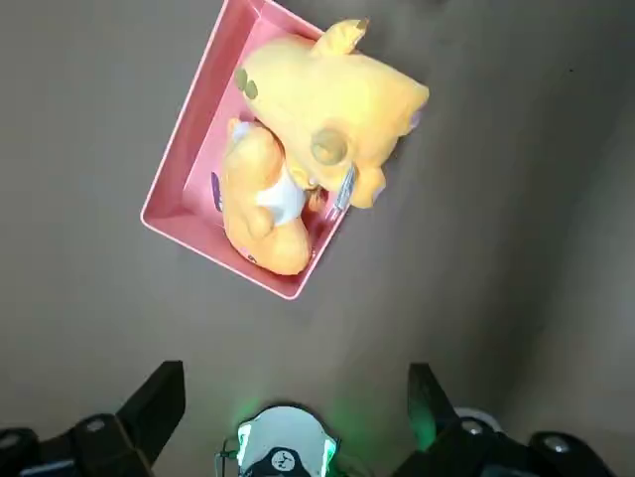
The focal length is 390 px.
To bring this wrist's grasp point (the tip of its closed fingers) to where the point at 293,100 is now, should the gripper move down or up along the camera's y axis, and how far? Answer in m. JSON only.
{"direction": "up", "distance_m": 0.207}

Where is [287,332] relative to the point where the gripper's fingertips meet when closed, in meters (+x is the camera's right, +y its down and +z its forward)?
(-0.047, 0.102, 0.510)

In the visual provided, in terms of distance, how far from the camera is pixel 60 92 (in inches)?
22.39

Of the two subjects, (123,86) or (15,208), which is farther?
(15,208)

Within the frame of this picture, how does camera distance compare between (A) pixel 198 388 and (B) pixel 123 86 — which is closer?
(B) pixel 123 86

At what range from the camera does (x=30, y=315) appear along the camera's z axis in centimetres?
68.5

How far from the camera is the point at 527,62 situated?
0.523 meters

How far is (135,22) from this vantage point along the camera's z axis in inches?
21.07

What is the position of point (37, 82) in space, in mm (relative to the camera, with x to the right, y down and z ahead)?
(-418, -239, 566)

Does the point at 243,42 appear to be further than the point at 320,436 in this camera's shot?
No

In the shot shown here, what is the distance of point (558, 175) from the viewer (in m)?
0.563

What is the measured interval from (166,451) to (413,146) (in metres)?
0.737

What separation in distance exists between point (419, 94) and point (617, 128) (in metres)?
0.359

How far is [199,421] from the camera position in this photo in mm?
733

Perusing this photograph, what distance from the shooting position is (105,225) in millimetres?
627

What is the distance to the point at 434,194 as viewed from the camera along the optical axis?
1.910 feet

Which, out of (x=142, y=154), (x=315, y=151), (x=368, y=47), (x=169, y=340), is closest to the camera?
(x=315, y=151)

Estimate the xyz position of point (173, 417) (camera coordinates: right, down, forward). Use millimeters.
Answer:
(-50, 60, 131)

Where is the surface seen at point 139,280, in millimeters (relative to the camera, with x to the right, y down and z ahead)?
(-306, 62, 653)

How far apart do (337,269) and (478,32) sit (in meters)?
0.393

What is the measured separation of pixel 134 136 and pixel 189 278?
0.784ft

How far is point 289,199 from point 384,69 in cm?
20.1

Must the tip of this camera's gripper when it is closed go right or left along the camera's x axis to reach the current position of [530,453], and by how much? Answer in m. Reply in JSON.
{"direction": "right", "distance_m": 0.060}

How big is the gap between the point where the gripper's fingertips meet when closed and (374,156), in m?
0.298

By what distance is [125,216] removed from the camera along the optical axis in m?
0.620

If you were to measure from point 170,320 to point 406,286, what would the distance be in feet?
1.346

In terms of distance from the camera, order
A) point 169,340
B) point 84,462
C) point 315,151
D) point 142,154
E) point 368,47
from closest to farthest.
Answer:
point 84,462
point 315,151
point 368,47
point 142,154
point 169,340
